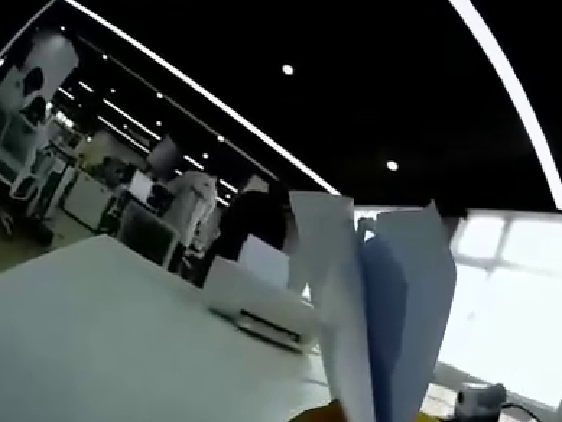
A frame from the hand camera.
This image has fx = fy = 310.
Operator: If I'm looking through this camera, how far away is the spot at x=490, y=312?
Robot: It's roughly 2.26 metres from the lens.
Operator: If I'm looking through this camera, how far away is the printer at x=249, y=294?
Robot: It's roughly 0.87 metres from the lens.
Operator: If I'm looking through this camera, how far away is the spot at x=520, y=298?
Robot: It's roughly 2.08 metres from the lens.
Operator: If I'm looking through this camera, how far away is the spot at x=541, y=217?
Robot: It's roughly 2.33 metres from the lens.
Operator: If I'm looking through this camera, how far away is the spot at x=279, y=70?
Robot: It's roughly 3.37 metres from the lens.
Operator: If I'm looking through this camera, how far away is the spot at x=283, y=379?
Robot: It's roughly 0.53 metres from the lens.
